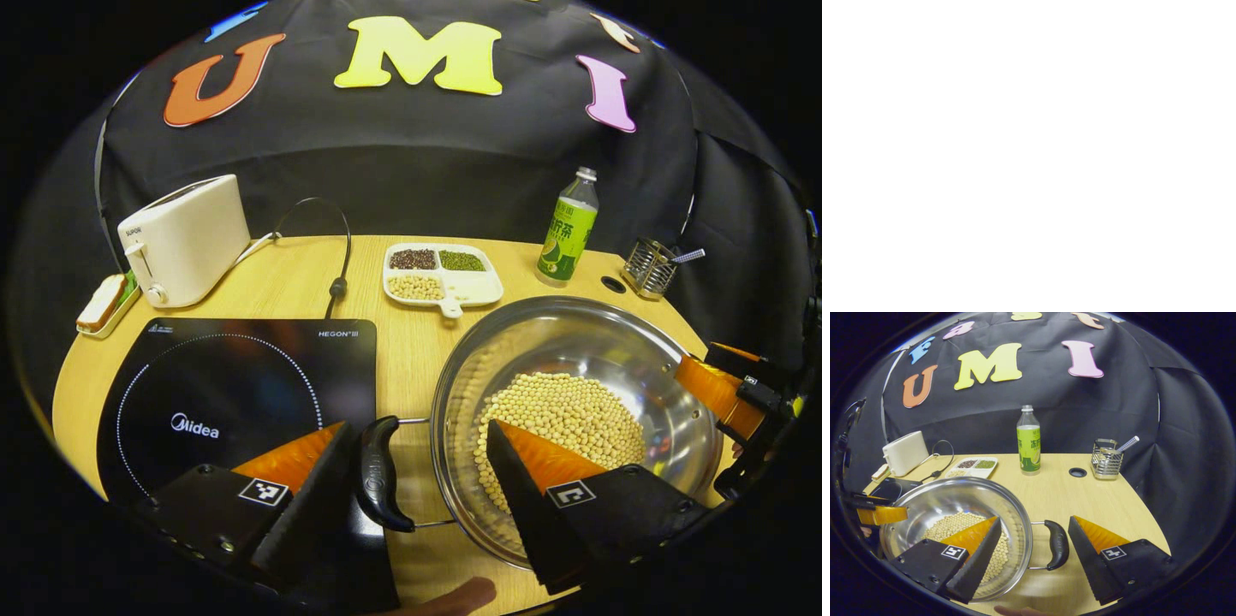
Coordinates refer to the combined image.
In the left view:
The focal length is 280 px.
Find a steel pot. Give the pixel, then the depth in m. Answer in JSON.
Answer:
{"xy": [611, 346], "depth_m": 0.209}

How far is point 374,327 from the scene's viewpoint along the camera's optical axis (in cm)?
22.9

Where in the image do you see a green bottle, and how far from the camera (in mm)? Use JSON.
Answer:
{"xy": [569, 231], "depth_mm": 313}

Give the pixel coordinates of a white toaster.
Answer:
(183, 240)

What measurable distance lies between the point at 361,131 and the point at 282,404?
549mm

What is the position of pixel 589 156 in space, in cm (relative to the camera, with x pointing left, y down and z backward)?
(-40.8, -40.9, -44.6)

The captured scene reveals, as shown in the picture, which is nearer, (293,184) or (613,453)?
(613,453)

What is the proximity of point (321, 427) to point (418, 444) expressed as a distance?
0.08 metres

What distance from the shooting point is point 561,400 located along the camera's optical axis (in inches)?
7.62

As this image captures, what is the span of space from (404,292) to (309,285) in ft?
0.44

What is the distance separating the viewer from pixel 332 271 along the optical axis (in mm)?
377

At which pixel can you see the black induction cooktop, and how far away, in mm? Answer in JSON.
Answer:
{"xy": [226, 385], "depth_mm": 162}

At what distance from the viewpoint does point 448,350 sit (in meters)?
0.26

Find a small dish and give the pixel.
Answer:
[102, 304]

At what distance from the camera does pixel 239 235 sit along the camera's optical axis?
1.290 feet

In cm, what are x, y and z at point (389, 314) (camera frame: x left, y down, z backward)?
(2.4, 0.8, -30.1)

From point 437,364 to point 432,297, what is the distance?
0.10 m

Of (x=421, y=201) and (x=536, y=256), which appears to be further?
(x=421, y=201)

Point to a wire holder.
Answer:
[650,267]

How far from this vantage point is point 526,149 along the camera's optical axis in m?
0.47

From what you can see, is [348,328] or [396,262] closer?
[348,328]

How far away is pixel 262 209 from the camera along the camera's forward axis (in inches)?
20.17

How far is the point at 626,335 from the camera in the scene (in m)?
0.20
